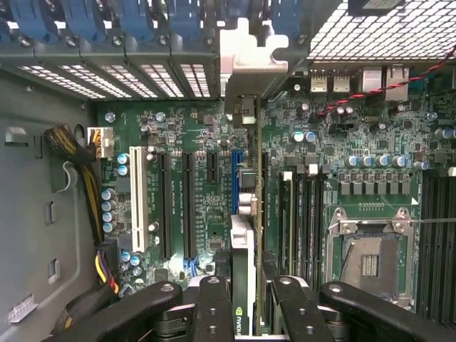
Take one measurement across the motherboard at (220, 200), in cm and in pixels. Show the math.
Physical size ≈ 27.2 cm
Endpoints: (105, 200), (421, 200)
Apparent size = 421 - 105 = 316 px
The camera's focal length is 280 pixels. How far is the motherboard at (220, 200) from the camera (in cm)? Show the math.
Distance from the camera = focal length · physical size / apparent size = 280 · 27.2 / 316 = 24.1 cm
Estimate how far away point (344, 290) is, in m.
0.097
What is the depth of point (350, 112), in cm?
22.3
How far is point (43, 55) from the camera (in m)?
0.125
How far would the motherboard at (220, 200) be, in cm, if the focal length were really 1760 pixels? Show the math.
Distance from the camera = focal length · physical size / apparent size = 1760 · 27.2 / 316 = 151.5 cm
